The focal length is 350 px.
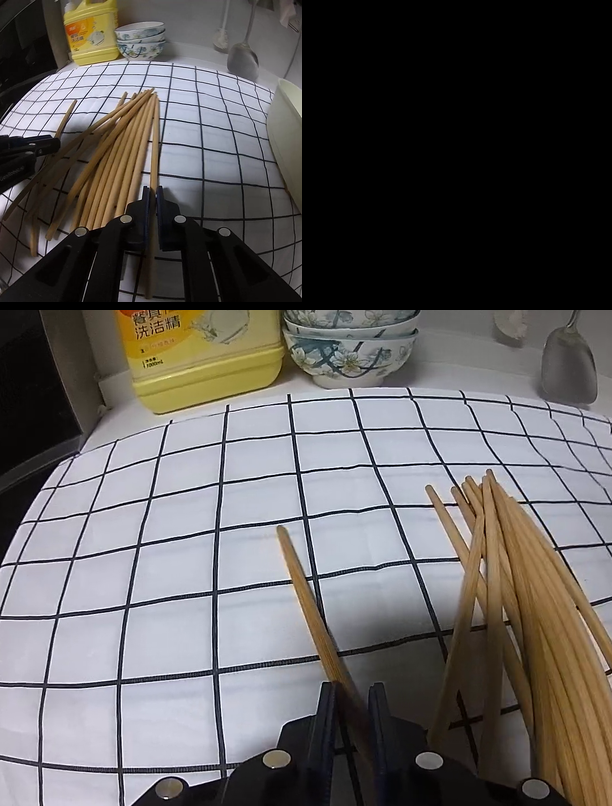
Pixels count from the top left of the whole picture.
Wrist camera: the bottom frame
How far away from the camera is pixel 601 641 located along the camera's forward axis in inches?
4.85

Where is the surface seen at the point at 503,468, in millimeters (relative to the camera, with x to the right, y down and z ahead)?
(135, -68, 211)

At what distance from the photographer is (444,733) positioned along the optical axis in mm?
110

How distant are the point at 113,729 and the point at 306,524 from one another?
137 millimetres

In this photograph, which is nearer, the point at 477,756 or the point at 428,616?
the point at 477,756

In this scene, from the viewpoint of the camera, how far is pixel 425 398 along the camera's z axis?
0.819 ft

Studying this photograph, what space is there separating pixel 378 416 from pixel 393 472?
61 mm

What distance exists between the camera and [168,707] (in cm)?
12.5

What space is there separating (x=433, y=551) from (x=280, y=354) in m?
0.23

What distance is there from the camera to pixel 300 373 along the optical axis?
0.32m

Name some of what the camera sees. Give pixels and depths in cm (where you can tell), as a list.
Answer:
- checked cloth (154, 578): 16.6 cm
- single chopstick (307, 601): 15.2 cm
- metal spatula (570, 358): 25.8 cm
- yellow detergent bottle (199, 318)

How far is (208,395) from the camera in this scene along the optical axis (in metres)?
0.29

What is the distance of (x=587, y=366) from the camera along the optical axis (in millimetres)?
259

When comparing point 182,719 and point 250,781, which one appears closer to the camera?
point 250,781

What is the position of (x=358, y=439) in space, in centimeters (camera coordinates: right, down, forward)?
(3.4, -8.2, 22.7)

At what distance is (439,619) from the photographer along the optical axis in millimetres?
141

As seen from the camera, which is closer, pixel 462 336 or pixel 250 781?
pixel 250 781

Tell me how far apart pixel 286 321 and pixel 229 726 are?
0.29 m
